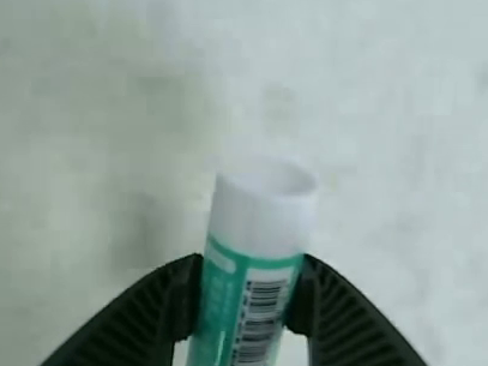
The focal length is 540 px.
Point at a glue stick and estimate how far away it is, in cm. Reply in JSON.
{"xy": [264, 198], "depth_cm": 11.5}
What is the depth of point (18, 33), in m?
0.167
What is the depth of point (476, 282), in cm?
18.7
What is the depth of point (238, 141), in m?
0.175
